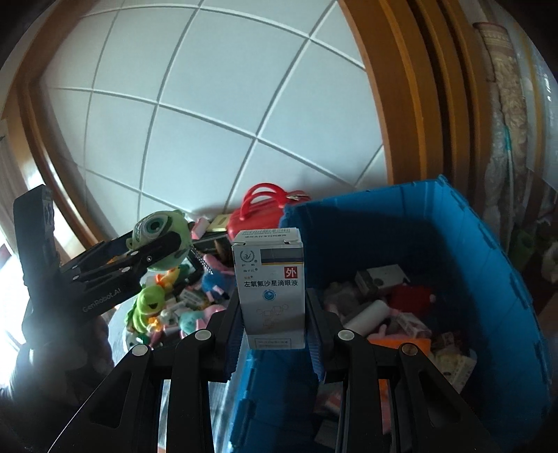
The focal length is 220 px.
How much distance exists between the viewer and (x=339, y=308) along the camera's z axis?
1.563 feet

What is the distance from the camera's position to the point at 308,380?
0.35 m

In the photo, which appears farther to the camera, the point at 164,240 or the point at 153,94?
the point at 153,94

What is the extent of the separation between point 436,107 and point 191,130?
0.85 m

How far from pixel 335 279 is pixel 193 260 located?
0.62 meters

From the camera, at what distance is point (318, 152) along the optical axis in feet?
2.39

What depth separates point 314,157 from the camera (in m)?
0.74

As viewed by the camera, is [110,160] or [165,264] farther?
[110,160]

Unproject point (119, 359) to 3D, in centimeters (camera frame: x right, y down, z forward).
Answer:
(-69.1, 53.7, 65.3)

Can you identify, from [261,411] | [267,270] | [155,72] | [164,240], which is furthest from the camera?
[155,72]

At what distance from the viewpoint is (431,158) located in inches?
21.29

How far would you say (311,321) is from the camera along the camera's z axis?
0.09 metres

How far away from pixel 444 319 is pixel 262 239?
0.54 metres

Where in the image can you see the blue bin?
(488, 261)

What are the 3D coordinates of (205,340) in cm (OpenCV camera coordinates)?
(-2.7, 3.9, 7.3)

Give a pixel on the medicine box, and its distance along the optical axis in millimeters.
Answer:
(270, 289), 95 millimeters

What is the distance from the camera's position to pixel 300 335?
10.1 cm

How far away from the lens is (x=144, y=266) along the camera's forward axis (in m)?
0.14

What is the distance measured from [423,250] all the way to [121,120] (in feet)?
3.94
